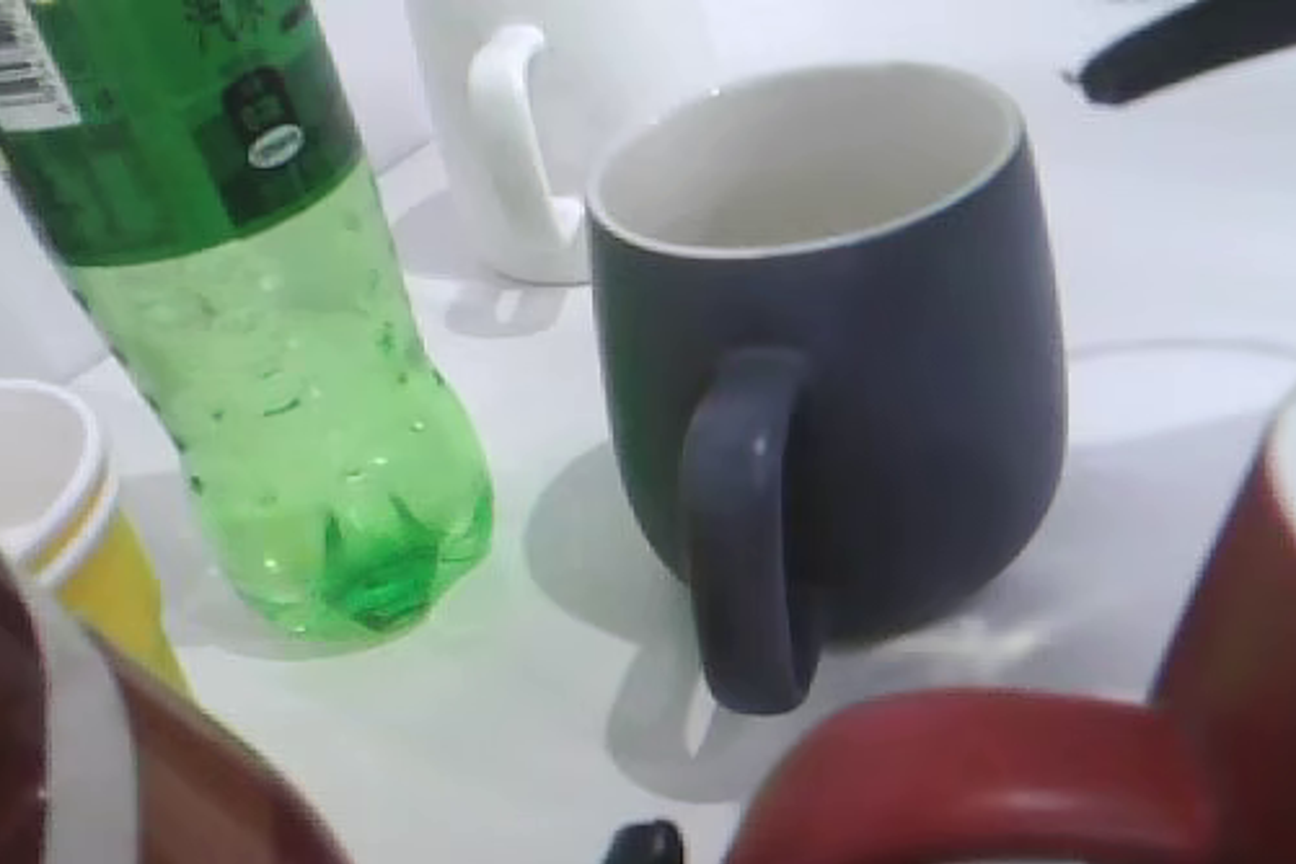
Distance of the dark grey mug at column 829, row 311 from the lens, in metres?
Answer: 0.199
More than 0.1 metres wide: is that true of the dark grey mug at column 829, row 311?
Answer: No.
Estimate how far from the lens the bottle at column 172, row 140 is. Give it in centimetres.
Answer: 20.5
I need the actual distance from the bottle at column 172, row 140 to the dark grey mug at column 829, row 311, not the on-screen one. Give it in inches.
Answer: 4.3
